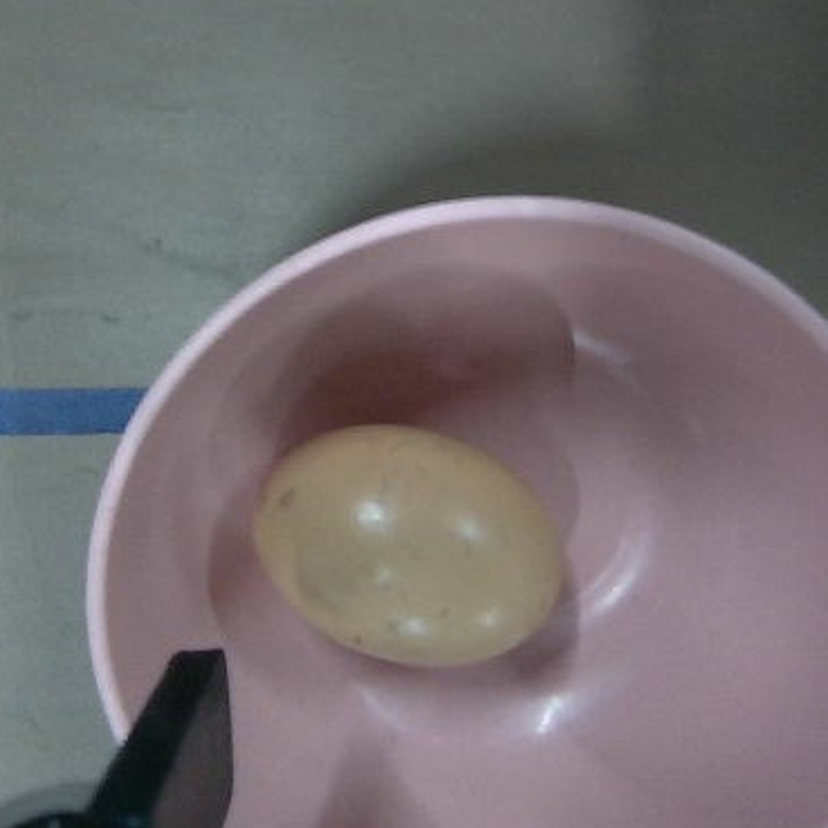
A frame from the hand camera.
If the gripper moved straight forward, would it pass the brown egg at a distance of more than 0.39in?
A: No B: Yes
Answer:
B
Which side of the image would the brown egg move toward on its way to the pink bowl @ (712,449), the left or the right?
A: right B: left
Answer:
A
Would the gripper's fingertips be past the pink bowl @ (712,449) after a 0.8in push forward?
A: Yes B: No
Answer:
B
